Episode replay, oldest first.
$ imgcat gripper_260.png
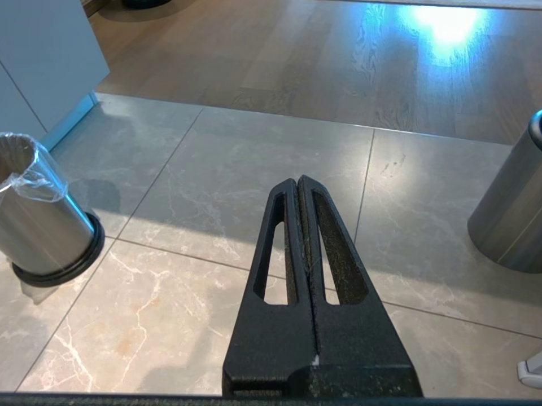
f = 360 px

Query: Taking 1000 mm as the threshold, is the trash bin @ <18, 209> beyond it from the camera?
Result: no
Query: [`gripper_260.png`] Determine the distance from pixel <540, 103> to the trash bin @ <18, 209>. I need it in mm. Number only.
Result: 1546
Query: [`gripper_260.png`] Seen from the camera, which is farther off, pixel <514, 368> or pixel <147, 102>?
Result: pixel <147, 102>
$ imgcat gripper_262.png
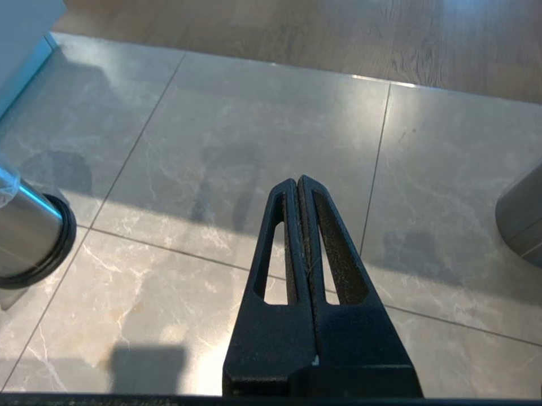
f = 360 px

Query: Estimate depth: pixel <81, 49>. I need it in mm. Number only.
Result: 1081
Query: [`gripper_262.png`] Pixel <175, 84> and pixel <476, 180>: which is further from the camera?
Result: pixel <175, 84>
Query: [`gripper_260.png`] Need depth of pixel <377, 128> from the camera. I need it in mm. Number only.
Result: 1156
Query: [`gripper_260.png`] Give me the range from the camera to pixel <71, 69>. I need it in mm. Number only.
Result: 1100
